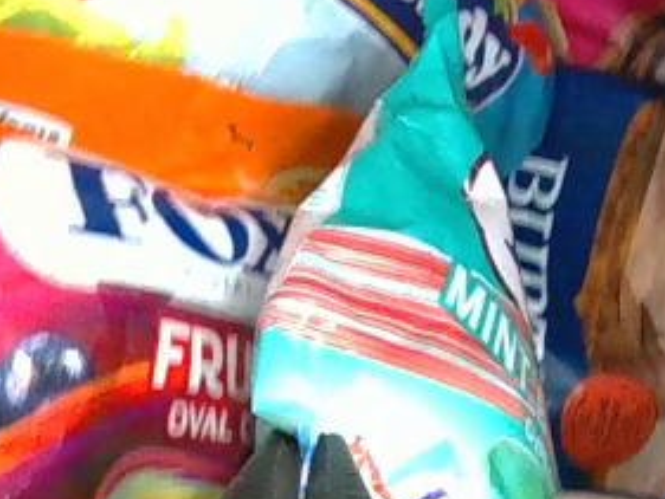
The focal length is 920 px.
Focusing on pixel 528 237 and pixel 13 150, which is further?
pixel 528 237

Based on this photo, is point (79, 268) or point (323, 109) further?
point (323, 109)

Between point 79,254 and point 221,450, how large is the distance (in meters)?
0.04

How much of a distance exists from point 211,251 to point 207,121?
0.03 metres

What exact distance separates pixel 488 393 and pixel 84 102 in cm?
8.7

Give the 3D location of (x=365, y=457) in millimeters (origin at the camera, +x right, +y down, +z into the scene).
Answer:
(5, 30, 129)

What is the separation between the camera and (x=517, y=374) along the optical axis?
0.15m

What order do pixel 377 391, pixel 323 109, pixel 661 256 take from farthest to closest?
1. pixel 661 256
2. pixel 323 109
3. pixel 377 391

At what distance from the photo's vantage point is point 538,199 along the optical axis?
27.0 cm

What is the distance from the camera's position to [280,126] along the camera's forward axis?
19.4 cm

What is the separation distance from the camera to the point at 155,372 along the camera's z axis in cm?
14.5

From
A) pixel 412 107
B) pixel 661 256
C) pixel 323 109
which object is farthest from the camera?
pixel 661 256

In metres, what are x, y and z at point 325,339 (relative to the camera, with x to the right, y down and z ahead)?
(-0.001, 0.013, 0.136)

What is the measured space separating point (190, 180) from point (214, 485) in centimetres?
6.1

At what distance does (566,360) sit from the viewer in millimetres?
272

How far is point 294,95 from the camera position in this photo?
0.663 feet

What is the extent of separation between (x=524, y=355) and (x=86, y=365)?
0.07m

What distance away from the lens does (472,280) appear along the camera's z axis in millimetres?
149

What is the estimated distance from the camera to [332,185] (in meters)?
0.15

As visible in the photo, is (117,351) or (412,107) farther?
(412,107)

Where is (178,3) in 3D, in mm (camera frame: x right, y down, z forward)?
(-30, -47, 182)

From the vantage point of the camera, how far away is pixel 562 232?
0.27 meters
